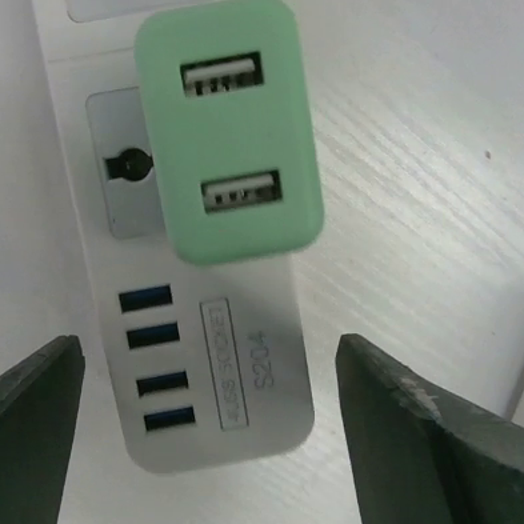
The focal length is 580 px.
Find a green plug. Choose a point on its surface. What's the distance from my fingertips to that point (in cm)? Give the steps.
Where the fingertips would meet: pixel (209, 346), depth ≈ 14.9 cm
Green plug: pixel (218, 52), depth ≈ 8.4 cm
Forward = object depth - fingertip depth = 8.4 - 14.9 = -6.5 cm
Right of the fingertips ≈ 0.2 cm
Down from the fingertips ≈ -5.1 cm
Straight-line distance = √(forward² + right² + down²) = √((-6.5)² + 0.2² + (-5.1)²) = 8.3 cm
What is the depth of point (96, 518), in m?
0.179
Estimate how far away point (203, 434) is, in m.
0.144
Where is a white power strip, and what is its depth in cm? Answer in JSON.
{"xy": [198, 324], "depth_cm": 13.9}
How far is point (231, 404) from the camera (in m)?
0.143
